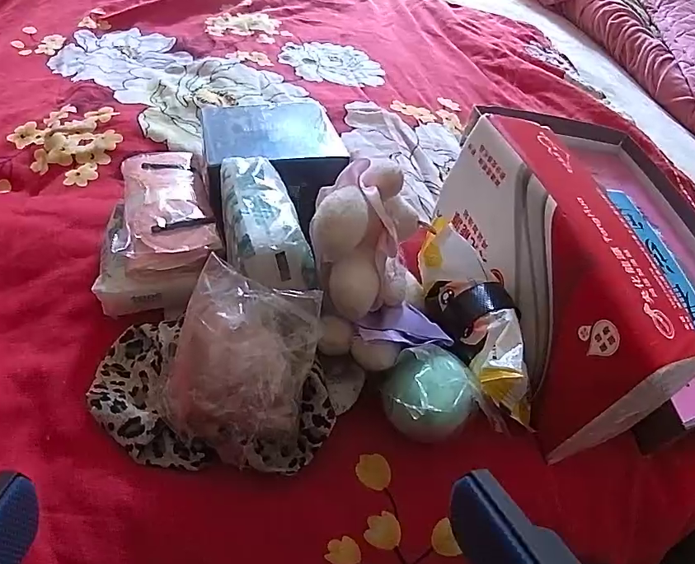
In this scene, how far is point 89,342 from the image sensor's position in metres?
0.225

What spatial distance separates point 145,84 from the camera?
400 mm

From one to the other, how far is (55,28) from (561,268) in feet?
1.785

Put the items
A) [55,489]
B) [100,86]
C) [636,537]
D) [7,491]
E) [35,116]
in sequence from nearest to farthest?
[7,491] → [55,489] → [636,537] → [35,116] → [100,86]

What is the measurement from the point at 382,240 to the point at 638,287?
130 mm

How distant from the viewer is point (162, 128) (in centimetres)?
34.6

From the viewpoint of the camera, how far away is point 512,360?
8.68 inches

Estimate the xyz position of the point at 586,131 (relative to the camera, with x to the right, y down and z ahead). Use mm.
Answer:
(256, -159, 475)

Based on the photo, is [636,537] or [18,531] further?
[636,537]

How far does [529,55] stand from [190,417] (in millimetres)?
657

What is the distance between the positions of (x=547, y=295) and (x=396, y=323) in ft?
0.277

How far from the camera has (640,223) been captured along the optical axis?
424 mm

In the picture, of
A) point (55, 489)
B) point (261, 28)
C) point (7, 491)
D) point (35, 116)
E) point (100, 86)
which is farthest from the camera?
point (261, 28)

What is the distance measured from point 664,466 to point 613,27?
36.09 inches

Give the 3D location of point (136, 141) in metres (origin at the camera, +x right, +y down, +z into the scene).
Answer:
(-0.146, -0.104, 0.331)

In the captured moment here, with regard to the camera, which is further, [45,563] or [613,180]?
[613,180]

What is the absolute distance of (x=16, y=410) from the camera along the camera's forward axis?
191 mm

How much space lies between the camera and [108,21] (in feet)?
1.561

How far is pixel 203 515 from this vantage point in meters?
0.185

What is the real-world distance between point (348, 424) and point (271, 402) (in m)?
0.062

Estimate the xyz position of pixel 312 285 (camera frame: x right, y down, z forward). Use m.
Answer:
(-0.014, 0.001, 0.202)

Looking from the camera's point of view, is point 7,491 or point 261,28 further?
point 261,28

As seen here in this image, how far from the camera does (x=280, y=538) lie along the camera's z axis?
18.9 cm
